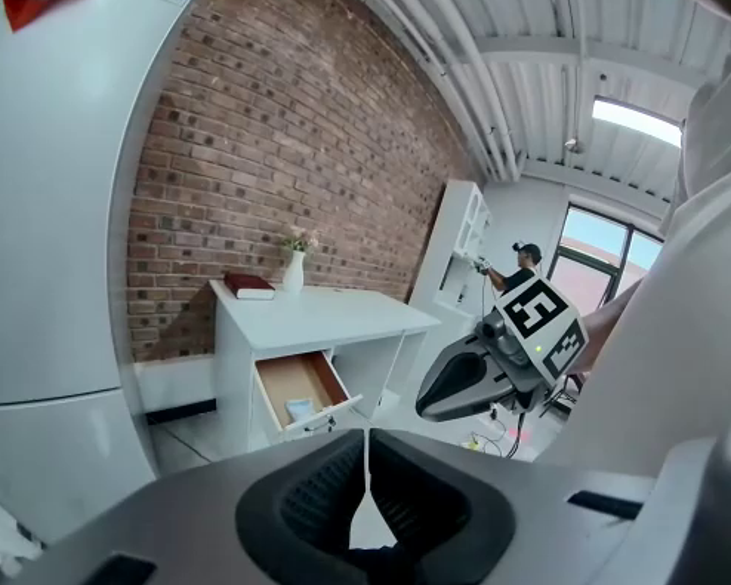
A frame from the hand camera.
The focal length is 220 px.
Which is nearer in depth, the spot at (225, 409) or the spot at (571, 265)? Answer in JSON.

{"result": "spot at (225, 409)"}

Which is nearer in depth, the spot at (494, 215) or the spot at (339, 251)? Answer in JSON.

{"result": "spot at (339, 251)"}

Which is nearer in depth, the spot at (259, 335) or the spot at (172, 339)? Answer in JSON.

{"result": "spot at (259, 335)"}

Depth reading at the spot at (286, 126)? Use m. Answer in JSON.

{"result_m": 1.035}

